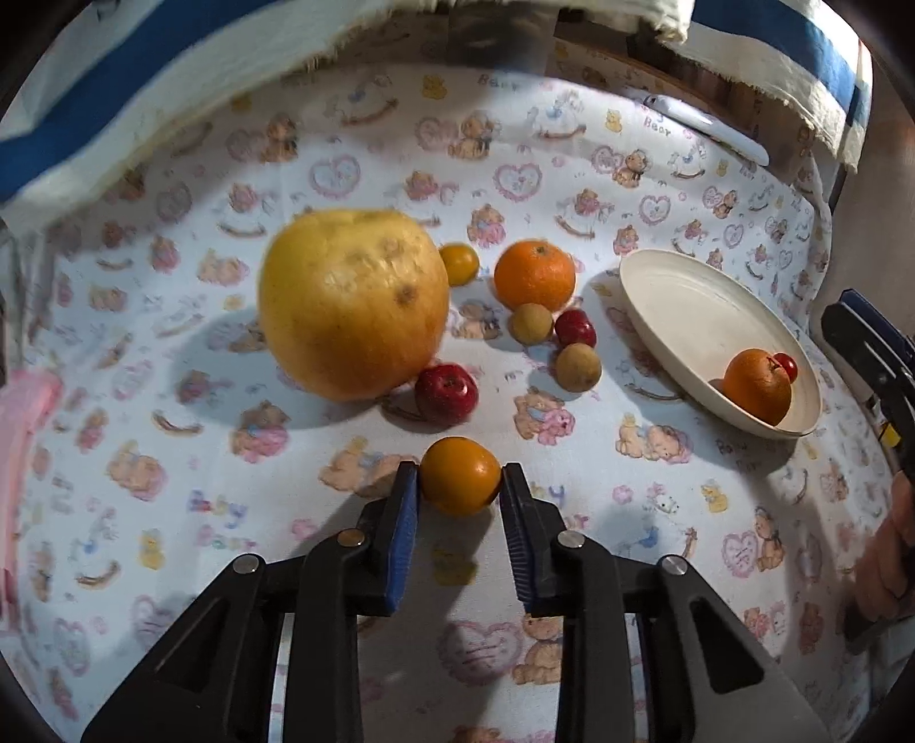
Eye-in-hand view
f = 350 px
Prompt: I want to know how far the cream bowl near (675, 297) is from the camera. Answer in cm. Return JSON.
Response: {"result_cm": 24}

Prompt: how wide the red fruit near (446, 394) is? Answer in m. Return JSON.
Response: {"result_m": 0.03}

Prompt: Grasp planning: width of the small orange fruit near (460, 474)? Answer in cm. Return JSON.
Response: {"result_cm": 3}

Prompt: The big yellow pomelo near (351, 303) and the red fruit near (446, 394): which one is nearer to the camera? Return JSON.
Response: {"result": "big yellow pomelo"}

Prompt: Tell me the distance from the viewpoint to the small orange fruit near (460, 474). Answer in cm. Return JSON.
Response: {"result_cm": 11}

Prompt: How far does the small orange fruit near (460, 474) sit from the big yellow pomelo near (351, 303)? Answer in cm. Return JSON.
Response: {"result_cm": 7}

